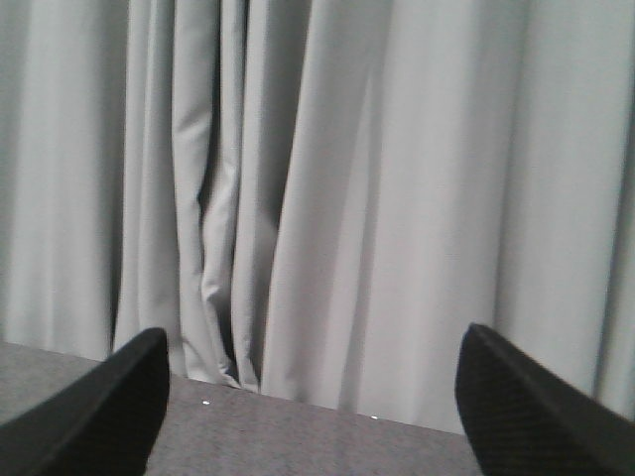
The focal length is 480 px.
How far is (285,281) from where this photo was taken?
0.62 m

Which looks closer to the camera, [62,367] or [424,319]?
[424,319]

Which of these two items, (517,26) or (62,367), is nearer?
(517,26)

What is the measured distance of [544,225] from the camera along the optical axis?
56.2cm

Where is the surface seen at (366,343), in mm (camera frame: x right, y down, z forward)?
(61, 156, 653)

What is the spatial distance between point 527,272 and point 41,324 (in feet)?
2.28

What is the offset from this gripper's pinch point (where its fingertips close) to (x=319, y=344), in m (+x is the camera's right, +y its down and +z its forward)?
(-0.002, 0.126, 0.537)

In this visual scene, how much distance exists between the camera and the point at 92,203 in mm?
683

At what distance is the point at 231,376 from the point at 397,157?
36.9 centimetres

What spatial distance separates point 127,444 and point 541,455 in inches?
2.79

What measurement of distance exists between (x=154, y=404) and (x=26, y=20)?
808 mm

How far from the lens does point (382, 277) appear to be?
25.08 inches

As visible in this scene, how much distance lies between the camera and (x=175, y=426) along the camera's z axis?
0.57 meters

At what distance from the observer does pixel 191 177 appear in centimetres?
62.2

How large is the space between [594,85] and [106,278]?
2.190ft

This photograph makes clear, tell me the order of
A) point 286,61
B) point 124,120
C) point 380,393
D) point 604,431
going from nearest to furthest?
1. point 604,431
2. point 286,61
3. point 380,393
4. point 124,120

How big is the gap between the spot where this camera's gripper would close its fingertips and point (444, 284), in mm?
493

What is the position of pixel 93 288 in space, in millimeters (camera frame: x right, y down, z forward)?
(-325, 87, 700)

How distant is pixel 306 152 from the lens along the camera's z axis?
1.963 ft

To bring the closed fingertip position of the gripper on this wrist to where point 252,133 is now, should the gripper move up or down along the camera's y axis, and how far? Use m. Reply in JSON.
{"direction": "up", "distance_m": 0.148}

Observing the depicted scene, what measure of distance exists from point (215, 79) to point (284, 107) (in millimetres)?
99

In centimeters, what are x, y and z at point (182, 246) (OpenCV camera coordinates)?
(-18.2, 2.5, 63.6)

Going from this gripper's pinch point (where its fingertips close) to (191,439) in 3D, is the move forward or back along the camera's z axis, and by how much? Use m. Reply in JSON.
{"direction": "forward", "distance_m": 0.428}

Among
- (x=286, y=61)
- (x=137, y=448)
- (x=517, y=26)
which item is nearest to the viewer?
(x=137, y=448)

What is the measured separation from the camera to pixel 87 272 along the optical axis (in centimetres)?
69.6

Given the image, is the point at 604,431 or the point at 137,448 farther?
the point at 137,448

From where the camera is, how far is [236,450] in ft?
1.75
